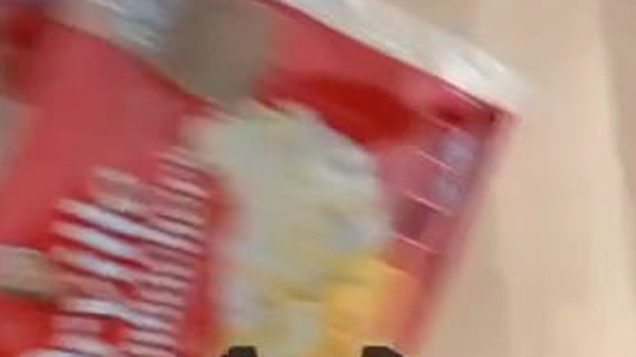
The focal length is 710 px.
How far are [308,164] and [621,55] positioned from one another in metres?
0.152

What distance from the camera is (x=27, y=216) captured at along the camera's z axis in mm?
163

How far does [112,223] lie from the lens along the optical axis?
0.550 ft

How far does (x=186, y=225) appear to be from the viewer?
0.566 feet

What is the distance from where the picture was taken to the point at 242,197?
0.177m

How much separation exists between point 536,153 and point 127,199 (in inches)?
6.34

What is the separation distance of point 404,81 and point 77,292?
0.329 feet

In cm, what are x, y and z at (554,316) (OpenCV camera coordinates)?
(8.6, 5.2, 26.4)

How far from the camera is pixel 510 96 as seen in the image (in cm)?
27.0

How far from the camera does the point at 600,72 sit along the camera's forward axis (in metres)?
0.275

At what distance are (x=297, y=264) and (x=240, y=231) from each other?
0.017 m

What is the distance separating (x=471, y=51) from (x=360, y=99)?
96 mm

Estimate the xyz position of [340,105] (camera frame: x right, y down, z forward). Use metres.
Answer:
(0.005, -0.018, 0.187)

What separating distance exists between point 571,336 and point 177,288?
162 millimetres

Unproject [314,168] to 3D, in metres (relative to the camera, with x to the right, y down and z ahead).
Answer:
(-0.001, -0.002, 0.183)

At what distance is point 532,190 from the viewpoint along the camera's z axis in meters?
0.268

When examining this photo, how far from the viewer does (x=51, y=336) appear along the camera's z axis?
0.161m

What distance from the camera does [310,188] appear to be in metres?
0.182
